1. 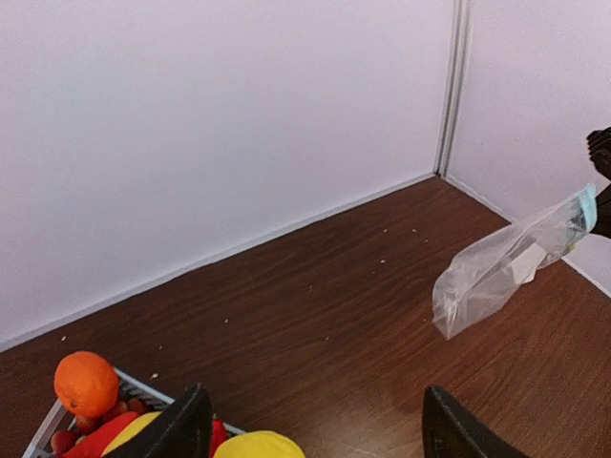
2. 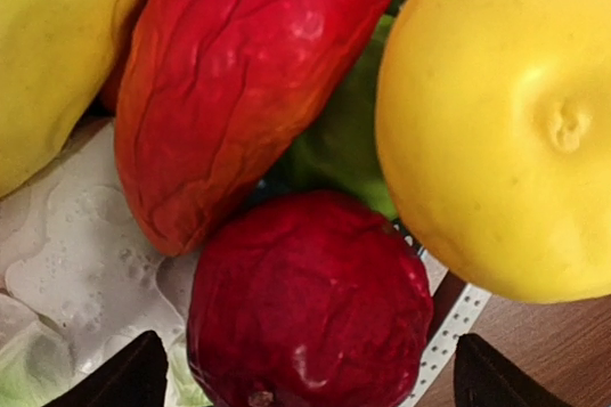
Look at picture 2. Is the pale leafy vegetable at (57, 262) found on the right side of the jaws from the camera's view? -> No
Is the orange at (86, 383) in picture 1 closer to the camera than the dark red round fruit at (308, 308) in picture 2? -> No
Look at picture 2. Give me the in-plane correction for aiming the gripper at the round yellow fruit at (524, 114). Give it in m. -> right: 0.028 and up: 0.074
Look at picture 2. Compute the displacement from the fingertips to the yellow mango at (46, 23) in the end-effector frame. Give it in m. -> left: 0.058, up: 0.086 and forward: 0.010
